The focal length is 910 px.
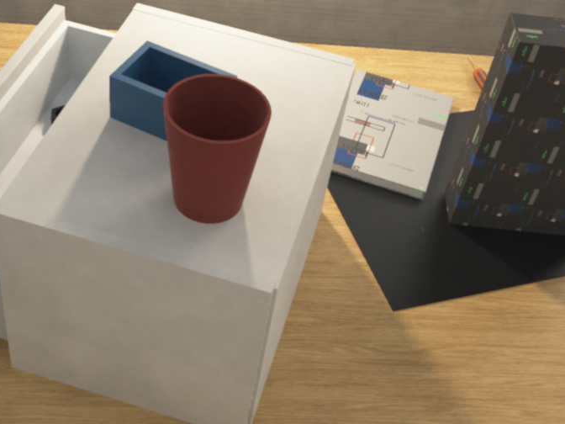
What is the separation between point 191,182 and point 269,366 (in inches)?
11.21

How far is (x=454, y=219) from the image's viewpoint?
117.2 cm

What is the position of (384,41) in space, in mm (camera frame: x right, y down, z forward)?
(194, -324, 1739)

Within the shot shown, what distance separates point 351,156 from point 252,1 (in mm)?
553

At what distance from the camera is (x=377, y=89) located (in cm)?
133.3

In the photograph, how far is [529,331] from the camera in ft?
3.52

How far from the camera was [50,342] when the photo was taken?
89.3 cm

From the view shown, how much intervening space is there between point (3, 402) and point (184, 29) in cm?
44.0

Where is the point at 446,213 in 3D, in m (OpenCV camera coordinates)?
(0.214, 0.002, 1.191)

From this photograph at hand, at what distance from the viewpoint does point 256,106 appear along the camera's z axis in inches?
30.57

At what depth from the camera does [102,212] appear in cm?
79.4

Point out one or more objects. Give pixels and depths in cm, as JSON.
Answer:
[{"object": "cup", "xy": [208, 163], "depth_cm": 73.7}, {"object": "book", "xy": [391, 134], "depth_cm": 126.6}, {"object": "box", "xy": [546, 130], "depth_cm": 106.5}]

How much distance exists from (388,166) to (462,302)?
22.2cm

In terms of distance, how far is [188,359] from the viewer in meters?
0.85

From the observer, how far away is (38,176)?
0.81 m
